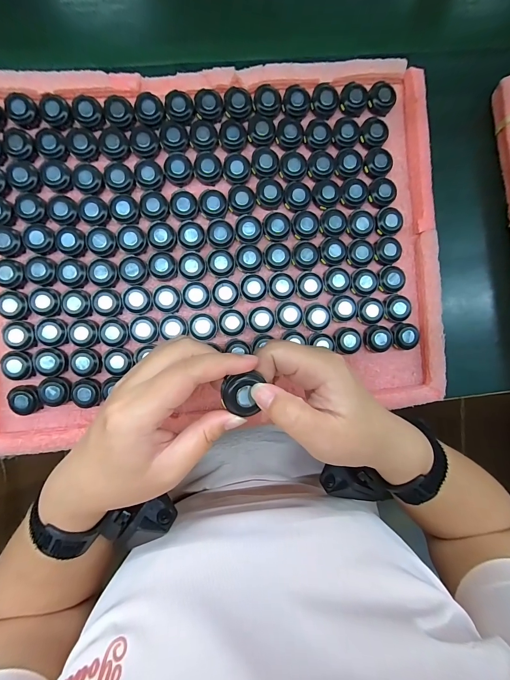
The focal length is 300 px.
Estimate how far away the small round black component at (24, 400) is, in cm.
30.5
